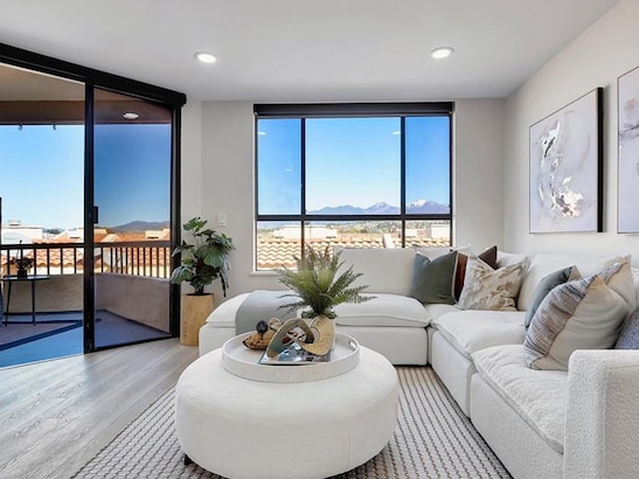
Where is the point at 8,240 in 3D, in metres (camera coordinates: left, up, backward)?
(3.41, -0.01, -4.09)

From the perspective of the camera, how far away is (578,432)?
0.98 meters

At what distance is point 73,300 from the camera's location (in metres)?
4.93

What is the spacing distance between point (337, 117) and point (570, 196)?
2.48 m

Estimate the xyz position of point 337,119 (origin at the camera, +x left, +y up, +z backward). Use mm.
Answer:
(-210, 1377, -4149)

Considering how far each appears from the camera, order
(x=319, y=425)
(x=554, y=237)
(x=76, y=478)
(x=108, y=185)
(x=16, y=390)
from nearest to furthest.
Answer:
(x=319, y=425) → (x=76, y=478) → (x=16, y=390) → (x=554, y=237) → (x=108, y=185)

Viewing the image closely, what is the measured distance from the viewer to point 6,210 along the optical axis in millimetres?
3960

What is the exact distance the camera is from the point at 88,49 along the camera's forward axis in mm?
2916

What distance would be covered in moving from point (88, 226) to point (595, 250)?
4.11 metres

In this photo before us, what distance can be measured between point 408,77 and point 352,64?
0.58 m

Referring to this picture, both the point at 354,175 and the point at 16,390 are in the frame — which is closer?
the point at 16,390

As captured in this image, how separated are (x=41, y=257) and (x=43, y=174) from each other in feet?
3.61

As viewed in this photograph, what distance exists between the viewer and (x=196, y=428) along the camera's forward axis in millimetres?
1339

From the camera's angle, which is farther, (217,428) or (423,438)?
(423,438)

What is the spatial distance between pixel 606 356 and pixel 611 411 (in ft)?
0.46

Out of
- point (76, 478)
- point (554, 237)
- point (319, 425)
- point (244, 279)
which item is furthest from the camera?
point (244, 279)

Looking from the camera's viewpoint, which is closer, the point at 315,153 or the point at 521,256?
the point at 521,256

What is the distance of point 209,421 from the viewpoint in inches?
51.4

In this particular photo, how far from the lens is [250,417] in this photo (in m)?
1.26

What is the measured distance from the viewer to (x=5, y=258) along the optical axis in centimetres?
399

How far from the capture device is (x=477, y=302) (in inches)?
101

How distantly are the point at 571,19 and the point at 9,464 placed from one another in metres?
3.98

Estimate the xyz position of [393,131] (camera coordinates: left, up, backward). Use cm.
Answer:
(-85, 123, -409)
